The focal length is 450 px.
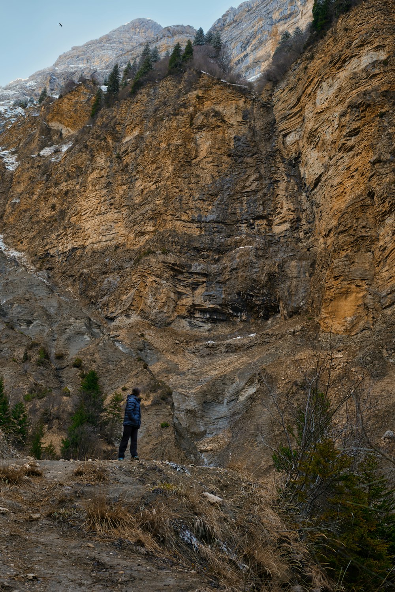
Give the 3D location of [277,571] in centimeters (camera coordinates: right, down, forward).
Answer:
(84, 292, 472)

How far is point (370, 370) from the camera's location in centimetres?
1664

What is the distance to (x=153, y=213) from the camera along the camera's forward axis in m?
35.2

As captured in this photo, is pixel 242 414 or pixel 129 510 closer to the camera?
pixel 129 510

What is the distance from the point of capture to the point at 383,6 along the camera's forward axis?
28094mm

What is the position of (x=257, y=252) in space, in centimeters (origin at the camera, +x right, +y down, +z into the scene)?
(418, -306, 3114)

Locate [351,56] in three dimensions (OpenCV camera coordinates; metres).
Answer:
(9.73, -15.12, 28.12)

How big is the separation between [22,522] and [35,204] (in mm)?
44850

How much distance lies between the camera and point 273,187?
110 ft

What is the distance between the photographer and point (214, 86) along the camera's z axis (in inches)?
1566

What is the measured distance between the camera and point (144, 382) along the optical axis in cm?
2417

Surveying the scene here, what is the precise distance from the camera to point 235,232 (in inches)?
1312

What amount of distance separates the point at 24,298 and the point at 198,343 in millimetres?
14010

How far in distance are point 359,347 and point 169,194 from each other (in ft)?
70.6

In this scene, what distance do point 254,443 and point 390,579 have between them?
11134 mm

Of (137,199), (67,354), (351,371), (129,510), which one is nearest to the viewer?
(129,510)

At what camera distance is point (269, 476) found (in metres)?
13.1

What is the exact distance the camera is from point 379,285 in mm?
20297

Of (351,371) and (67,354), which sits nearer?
(351,371)

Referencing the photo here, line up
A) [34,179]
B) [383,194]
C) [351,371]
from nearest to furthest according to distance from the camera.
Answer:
[351,371]
[383,194]
[34,179]

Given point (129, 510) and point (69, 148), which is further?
point (69, 148)

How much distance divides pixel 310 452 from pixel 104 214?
3555 centimetres

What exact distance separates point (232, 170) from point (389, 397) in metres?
25.0
